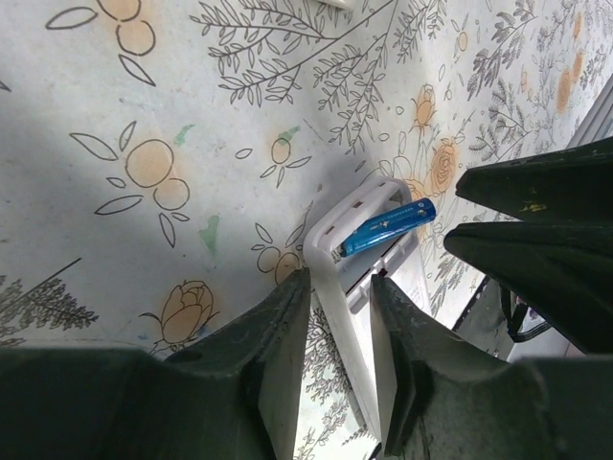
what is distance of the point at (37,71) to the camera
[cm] 8.9 centimetres
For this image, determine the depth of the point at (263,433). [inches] 2.6 inches
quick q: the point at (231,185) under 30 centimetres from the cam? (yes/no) yes
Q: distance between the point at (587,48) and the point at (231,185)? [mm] 418 millimetres
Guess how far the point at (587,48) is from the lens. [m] 0.373 metres
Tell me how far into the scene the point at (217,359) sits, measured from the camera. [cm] 7.4 centimetres
